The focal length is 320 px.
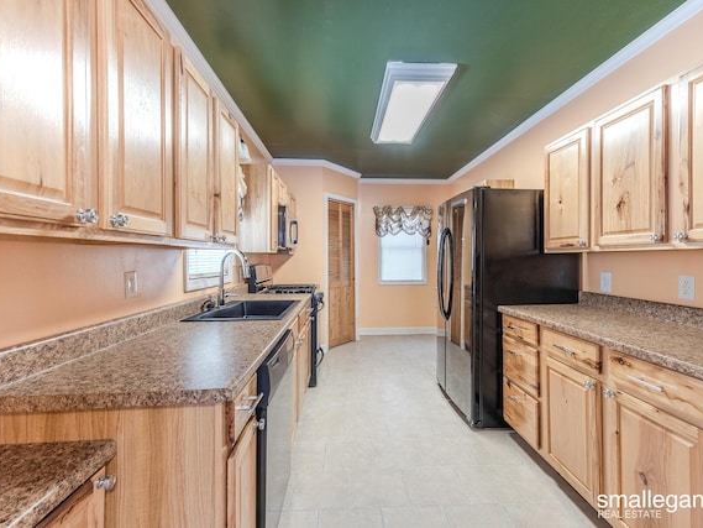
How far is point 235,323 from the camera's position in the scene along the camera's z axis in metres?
1.78

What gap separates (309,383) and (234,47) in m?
2.87

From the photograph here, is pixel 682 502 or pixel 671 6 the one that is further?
pixel 671 6

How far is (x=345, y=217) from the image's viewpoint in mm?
5026

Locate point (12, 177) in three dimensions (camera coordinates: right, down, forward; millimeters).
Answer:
(-727, -186, 719)

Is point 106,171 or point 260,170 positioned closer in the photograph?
point 106,171

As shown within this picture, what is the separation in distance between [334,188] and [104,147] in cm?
384

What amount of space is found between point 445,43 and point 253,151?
2.37 m

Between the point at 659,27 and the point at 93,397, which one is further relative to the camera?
the point at 659,27

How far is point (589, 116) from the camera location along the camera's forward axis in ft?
7.63

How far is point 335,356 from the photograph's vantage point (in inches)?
168

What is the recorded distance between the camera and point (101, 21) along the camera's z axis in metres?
0.96

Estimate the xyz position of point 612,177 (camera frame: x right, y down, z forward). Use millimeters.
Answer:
(1461, -483, 1752)

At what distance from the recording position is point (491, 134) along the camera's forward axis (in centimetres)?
343

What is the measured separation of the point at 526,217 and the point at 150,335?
8.20ft

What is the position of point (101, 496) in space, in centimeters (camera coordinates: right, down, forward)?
(-62, 58, 83)

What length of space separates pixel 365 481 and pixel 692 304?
202cm

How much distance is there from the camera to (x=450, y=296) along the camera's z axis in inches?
111

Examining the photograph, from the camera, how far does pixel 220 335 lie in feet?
4.94

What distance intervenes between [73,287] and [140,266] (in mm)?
426

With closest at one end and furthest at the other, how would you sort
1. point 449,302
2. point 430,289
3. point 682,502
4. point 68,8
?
point 68,8 < point 682,502 < point 449,302 < point 430,289

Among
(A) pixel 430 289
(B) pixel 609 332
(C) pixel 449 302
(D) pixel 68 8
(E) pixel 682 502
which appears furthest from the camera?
(A) pixel 430 289

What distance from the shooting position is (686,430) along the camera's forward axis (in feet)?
3.62
